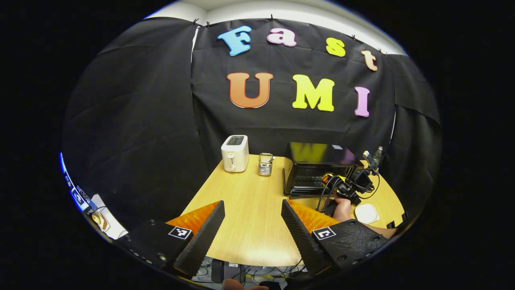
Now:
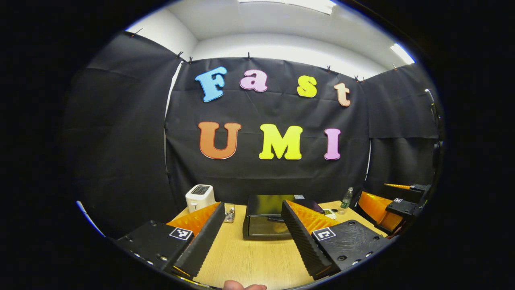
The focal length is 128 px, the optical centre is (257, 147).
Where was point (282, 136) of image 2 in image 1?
[315, 87]
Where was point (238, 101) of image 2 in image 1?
[267, 53]
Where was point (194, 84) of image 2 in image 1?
[217, 42]
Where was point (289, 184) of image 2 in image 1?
[322, 135]
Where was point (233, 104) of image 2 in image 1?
[262, 56]
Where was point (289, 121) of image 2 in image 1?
[321, 74]
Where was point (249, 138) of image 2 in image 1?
[282, 87]
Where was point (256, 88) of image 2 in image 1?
[286, 43]
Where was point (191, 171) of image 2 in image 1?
[222, 123]
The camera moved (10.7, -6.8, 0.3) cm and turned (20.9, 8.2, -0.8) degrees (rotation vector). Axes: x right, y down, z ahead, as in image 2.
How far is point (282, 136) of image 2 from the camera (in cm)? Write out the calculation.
Same point in image 1: (315, 87)
Lens distortion: too large to triangulate
Depth by eye ≈ 87.7 cm
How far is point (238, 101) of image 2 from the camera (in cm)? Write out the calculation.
Same point in image 1: (267, 53)
Lens distortion: too large to triangulate
Depth by eye ≈ 85.5 cm
